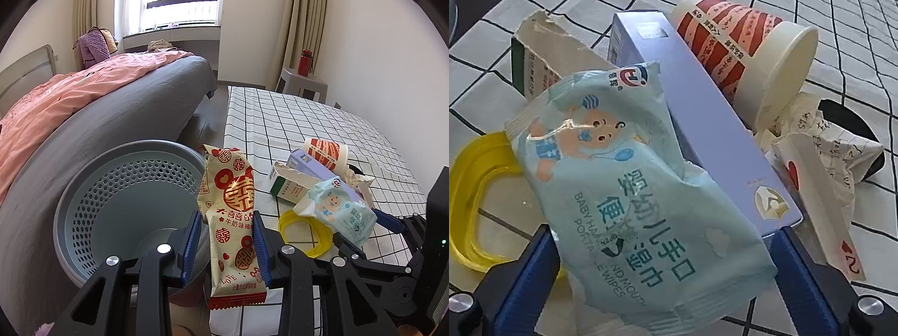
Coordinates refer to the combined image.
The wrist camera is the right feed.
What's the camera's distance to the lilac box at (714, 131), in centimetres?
The depth is 15.8 centimetres.
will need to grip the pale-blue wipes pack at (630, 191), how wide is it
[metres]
It measures about 0.052 metres.
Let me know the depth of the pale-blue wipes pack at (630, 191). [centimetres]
Its depth is about 10.8 centimetres.
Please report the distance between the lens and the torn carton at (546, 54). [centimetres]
I'd say 16.3 centimetres.
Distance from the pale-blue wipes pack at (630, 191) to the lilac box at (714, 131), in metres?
Just about 0.062 metres.
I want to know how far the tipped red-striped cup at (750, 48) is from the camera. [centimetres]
18.7 centimetres, roughly.
